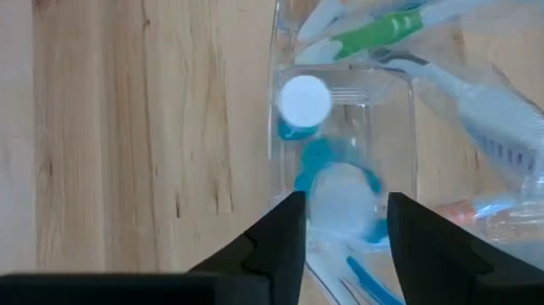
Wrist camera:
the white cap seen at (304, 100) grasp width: 2.2 centimeters.
